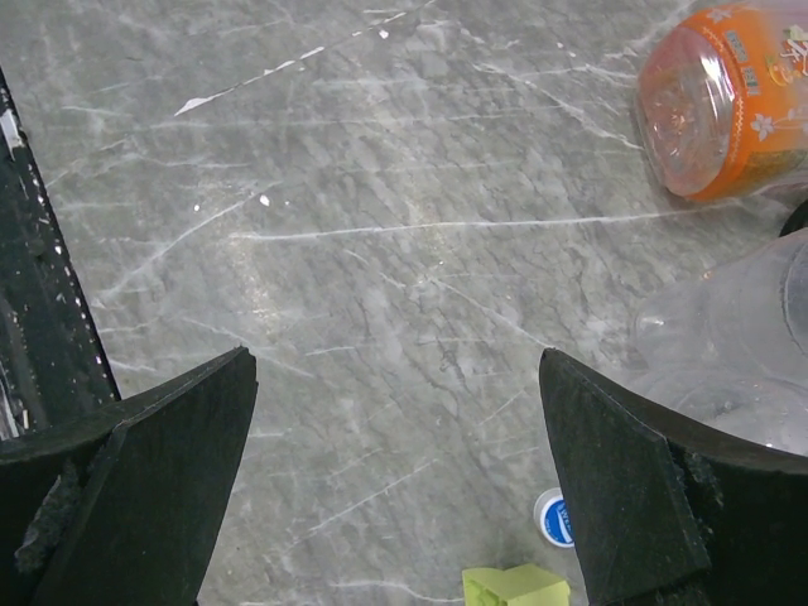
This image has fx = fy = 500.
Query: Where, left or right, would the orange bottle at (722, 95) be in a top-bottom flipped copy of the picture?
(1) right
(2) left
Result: 1
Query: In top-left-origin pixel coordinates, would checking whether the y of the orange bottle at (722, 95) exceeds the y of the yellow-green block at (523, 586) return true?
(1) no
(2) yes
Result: 1
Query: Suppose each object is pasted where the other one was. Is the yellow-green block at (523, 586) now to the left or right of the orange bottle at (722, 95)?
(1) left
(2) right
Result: 2
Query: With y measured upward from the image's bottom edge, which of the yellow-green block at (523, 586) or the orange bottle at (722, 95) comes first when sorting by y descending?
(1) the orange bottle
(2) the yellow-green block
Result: 1
